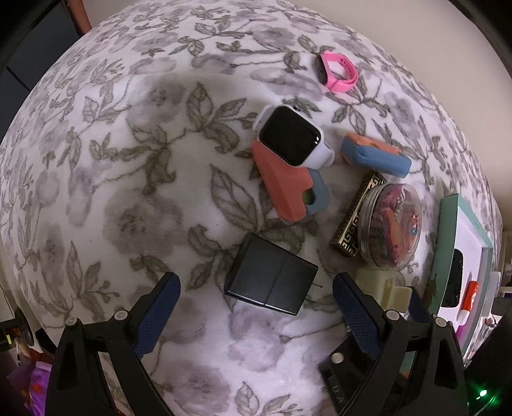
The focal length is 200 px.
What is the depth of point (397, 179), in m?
0.164
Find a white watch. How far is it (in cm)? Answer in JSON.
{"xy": [293, 139], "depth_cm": 11.7}
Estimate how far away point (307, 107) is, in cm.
16.3
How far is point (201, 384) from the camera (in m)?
0.124
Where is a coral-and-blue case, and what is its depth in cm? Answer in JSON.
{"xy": [288, 185], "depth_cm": 13.1}
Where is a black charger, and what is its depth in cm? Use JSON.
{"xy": [270, 275], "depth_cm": 11.5}
